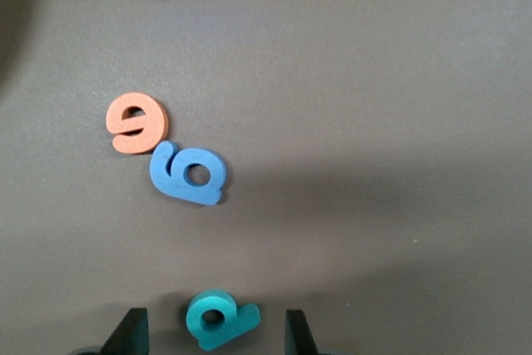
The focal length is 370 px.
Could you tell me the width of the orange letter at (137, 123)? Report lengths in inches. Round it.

Roughly 1 in.

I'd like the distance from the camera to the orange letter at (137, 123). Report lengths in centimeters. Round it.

About 16 cm from the camera.

